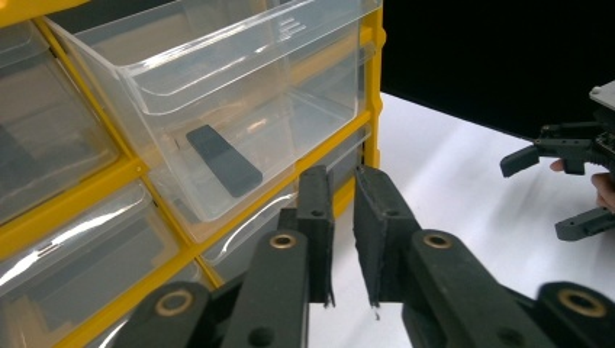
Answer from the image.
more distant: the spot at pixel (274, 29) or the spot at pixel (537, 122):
The spot at pixel (537, 122).
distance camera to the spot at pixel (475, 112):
1.33 m.
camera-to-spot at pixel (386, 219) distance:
0.08 m.
